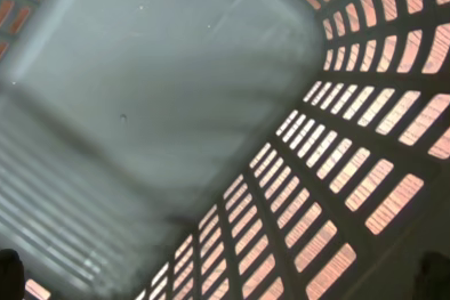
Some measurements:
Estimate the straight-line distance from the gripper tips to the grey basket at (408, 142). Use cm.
Roughly 10.9 cm.
